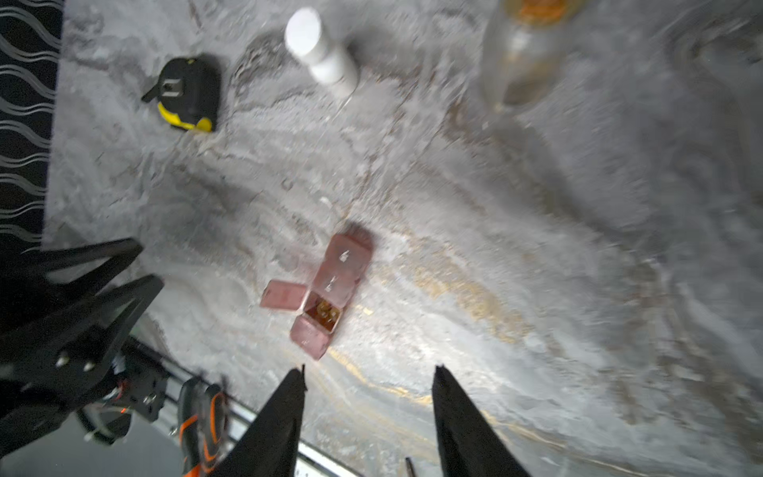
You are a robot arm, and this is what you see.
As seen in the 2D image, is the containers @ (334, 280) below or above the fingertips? Above
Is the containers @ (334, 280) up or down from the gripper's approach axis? Down
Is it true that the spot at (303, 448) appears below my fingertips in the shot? Yes
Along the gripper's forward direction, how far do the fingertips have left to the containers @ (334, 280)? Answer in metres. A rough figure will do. 0.14 metres
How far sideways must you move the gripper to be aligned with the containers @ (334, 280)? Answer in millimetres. Left 30 millimetres
